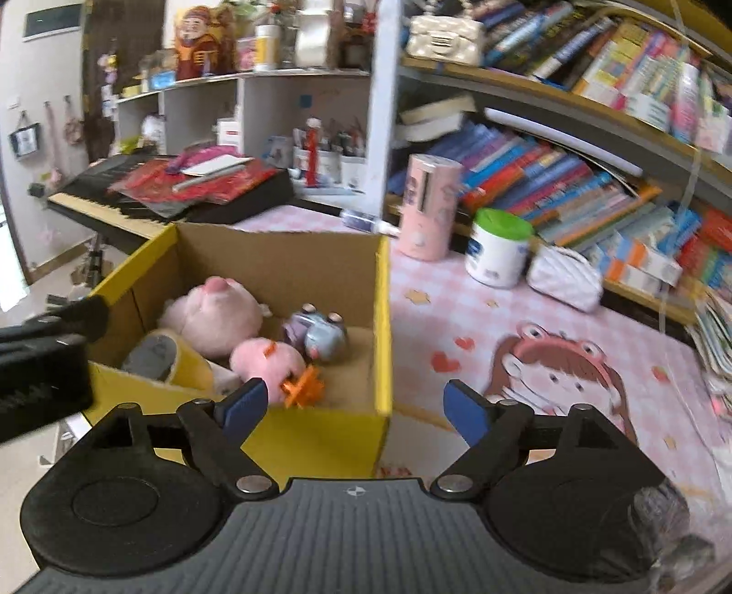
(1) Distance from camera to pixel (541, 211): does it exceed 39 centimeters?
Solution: Yes
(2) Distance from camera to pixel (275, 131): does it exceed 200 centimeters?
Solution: No
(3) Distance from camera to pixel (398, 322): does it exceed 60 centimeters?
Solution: No
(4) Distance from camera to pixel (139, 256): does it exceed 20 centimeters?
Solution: Yes
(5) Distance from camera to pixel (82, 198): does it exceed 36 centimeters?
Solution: Yes
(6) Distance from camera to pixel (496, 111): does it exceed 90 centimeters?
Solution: No
